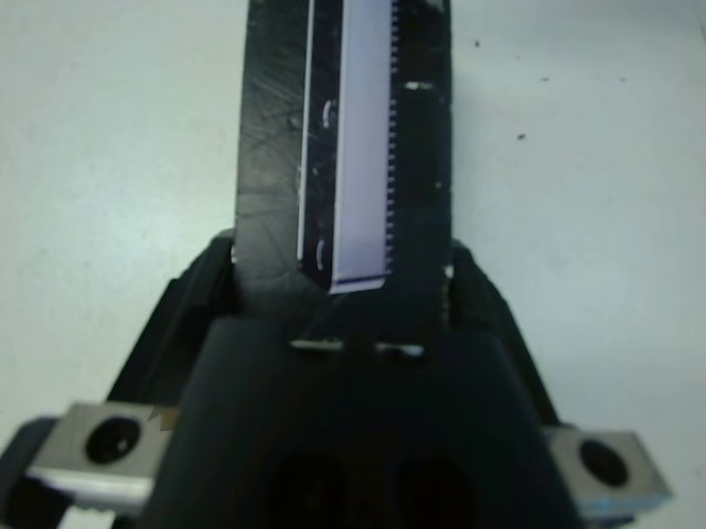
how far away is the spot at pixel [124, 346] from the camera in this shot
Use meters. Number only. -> 0.089
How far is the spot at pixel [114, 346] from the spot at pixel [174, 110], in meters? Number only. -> 0.071
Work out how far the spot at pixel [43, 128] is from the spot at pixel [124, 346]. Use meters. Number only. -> 0.069
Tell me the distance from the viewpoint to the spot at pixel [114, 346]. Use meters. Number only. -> 0.089
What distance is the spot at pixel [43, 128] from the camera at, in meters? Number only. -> 0.094
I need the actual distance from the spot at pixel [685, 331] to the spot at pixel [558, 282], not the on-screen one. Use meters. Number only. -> 0.049
